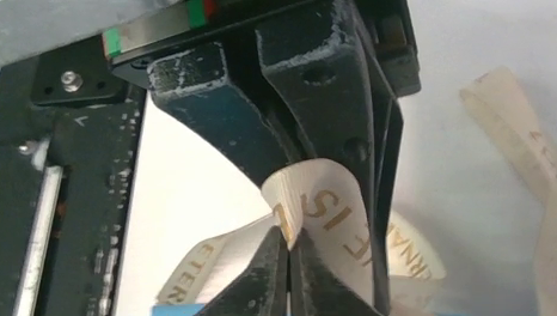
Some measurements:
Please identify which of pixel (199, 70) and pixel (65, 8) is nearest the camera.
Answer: pixel (65, 8)
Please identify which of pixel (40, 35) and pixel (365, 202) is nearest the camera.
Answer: pixel (40, 35)
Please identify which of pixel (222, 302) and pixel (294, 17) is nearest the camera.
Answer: pixel (222, 302)
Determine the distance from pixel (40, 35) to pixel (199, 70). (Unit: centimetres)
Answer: 4.4 cm
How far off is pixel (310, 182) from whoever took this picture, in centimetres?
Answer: 13.5 cm
